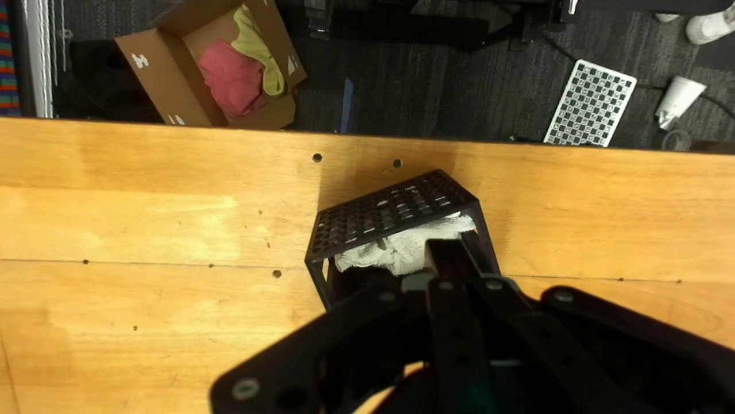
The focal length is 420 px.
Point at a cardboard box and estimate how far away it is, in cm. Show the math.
Position in the image: (164, 49)
Opposite edges: (130, 64), (301, 64)
Size in the image = 301 - 130 = 171 px
Real size: about 38.8 cm
Depth = focal length * real size / size in the image = 420 * 38.8 / 171 = 95.3 cm
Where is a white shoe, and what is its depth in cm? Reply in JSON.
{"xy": [710, 26], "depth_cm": 117.2}
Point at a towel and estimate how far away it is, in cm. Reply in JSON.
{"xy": [248, 45], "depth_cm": 113.9}
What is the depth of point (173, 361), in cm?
47.3
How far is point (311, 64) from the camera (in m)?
1.211
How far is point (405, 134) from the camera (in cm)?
128.7
